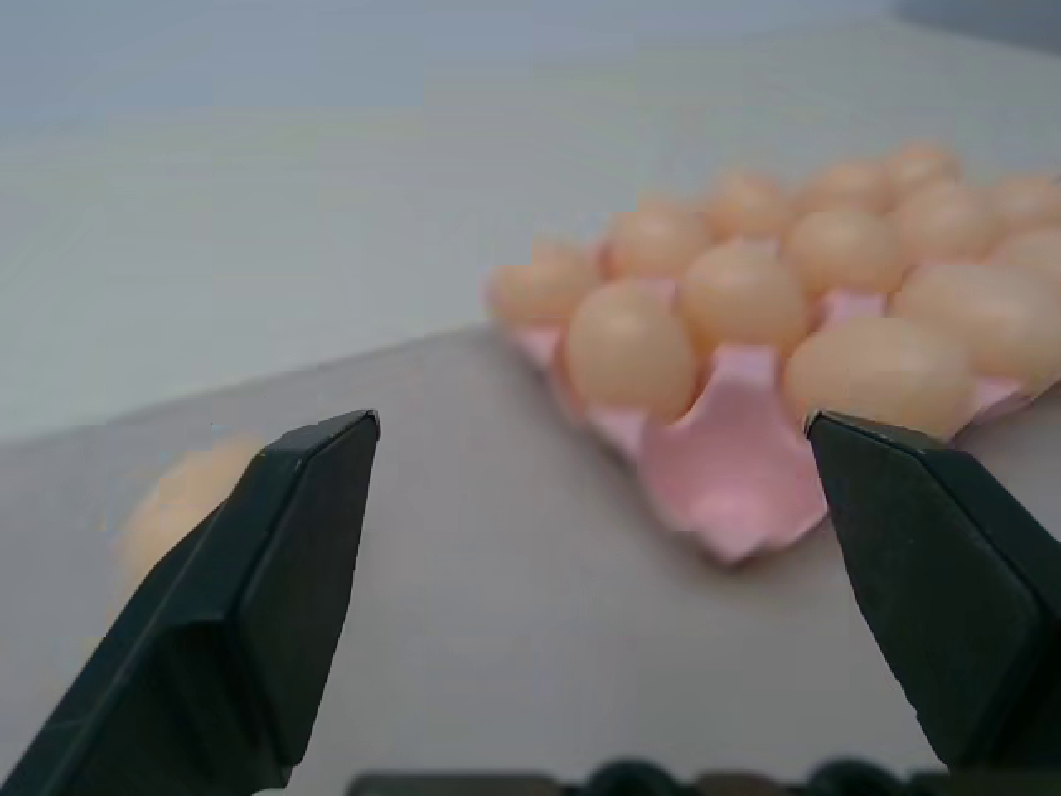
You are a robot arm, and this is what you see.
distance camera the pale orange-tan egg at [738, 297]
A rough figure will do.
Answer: It's 20cm away.
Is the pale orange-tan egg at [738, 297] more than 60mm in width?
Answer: no
